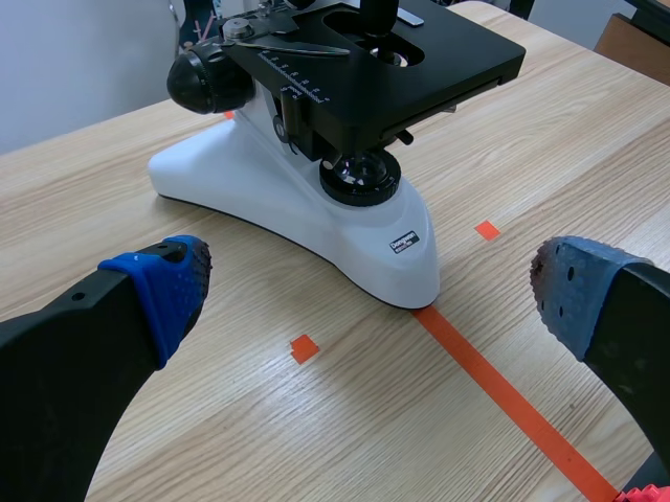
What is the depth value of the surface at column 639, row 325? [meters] 0.081 m
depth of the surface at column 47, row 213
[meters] 0.408 m
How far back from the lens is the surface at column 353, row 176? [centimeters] 31.5 cm
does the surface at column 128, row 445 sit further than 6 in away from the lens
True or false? true
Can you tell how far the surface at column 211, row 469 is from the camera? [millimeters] 272 mm
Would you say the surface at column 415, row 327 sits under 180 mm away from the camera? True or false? false
